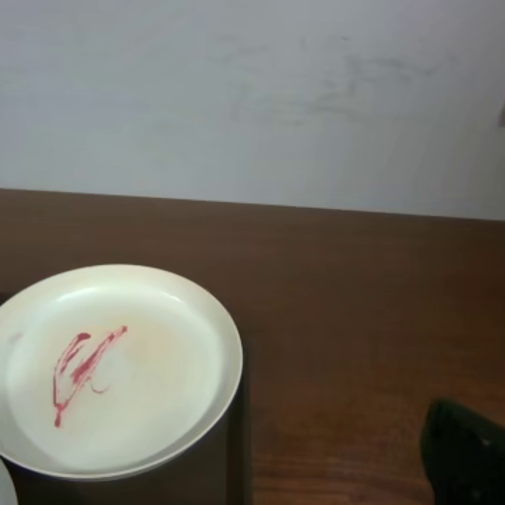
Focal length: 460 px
fingertips to the glossy pale round plate @ (104,357): 25.1 cm
